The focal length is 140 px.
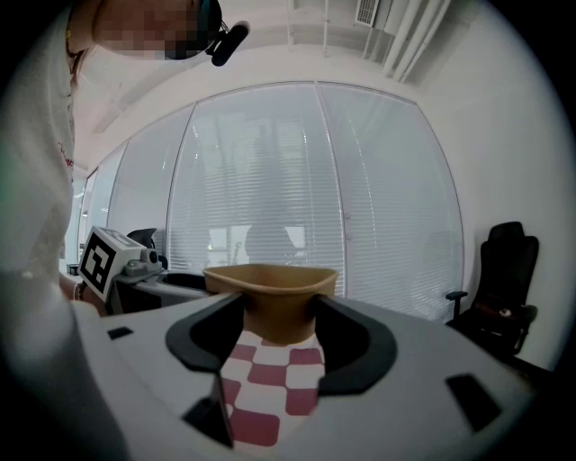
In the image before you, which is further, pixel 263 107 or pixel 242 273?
pixel 263 107

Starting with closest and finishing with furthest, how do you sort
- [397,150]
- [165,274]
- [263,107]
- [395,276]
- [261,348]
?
[165,274], [261,348], [395,276], [397,150], [263,107]

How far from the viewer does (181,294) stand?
0.099 meters

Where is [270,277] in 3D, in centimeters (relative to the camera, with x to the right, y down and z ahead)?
(-1.5, 5.9, 16.6)

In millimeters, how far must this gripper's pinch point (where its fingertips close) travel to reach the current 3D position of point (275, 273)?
57

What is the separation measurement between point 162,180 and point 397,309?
1.733 m

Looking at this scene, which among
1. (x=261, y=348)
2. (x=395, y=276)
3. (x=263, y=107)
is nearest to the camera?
(x=261, y=348)

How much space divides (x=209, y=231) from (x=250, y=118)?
0.802 m

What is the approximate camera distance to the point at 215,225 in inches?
27.93

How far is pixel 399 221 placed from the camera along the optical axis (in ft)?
2.032

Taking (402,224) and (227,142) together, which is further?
(227,142)

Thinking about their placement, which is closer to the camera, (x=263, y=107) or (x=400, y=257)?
(x=400, y=257)

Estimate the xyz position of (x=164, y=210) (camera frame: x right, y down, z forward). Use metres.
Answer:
(-0.791, -0.139, 0.736)

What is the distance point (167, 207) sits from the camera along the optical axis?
0.736 metres

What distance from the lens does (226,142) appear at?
0.755 metres

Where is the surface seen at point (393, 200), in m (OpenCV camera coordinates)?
(0.629, -0.173, 0.633)

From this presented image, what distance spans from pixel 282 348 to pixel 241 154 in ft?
3.060

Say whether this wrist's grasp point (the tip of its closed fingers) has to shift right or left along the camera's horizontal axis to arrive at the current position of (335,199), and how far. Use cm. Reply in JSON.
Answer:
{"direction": "right", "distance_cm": 28.2}

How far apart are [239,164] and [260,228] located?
1.325 ft

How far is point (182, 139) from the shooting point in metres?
0.788

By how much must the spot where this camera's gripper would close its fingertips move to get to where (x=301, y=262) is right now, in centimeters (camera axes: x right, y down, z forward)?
(9.9, 10.4, 55.4)

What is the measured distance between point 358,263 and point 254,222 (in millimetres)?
572

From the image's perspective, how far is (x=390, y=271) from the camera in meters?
0.600

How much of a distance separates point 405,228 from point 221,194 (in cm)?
106.0

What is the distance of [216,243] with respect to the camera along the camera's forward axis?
70.0cm

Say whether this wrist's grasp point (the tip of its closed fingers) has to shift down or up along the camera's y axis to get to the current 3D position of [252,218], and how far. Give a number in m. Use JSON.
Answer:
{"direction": "up", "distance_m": 0.119}

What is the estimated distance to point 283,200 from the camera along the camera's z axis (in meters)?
0.694
